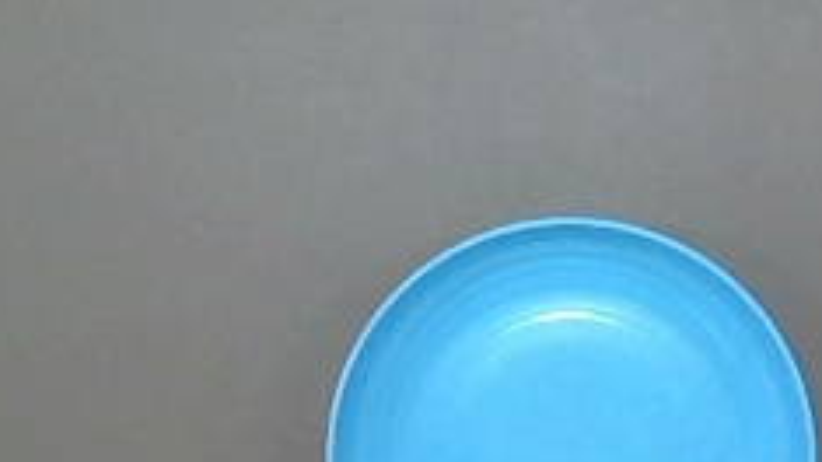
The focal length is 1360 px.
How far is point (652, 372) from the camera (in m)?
0.562
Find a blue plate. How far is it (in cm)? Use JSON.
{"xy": [575, 446], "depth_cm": 56.5}
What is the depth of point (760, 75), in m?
0.560
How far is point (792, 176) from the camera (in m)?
0.562
